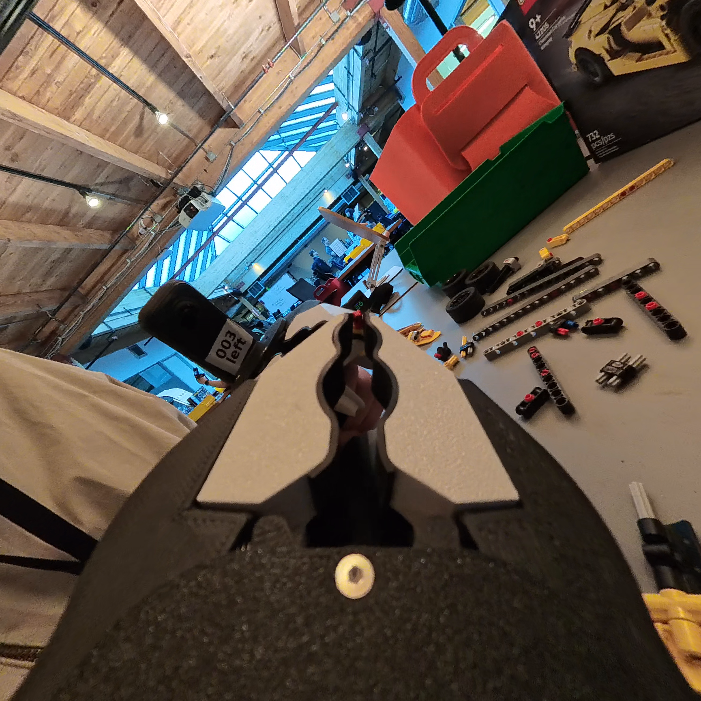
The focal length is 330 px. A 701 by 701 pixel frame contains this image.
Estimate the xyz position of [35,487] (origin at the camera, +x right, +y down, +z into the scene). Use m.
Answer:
(-0.229, 0.100, 0.245)

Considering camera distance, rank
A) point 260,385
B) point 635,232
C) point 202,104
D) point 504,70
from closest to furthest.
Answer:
1. point 260,385
2. point 635,232
3. point 504,70
4. point 202,104

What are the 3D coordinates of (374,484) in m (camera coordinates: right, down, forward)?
(0.020, 0.111, 0.268)

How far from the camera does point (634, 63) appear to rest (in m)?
0.350

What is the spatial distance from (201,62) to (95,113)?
1241 millimetres

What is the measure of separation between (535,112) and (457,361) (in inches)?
25.14

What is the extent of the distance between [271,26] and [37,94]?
8.699ft

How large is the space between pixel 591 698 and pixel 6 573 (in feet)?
1.038

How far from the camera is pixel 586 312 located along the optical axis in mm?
244

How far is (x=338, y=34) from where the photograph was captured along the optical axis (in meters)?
4.316

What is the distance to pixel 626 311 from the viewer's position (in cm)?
21.5

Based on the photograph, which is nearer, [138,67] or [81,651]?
[81,651]

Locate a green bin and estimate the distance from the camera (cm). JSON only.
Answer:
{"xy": [494, 206], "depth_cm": 48.0}

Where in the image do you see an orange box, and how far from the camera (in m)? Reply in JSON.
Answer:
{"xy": [448, 130], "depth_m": 0.636}

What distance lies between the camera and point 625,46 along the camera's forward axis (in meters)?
0.346

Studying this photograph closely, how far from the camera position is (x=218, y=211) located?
192.46 inches

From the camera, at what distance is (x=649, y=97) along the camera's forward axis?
35.9 cm

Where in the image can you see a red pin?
(357,314)

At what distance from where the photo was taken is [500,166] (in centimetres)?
45.9

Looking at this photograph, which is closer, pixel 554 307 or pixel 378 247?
pixel 554 307
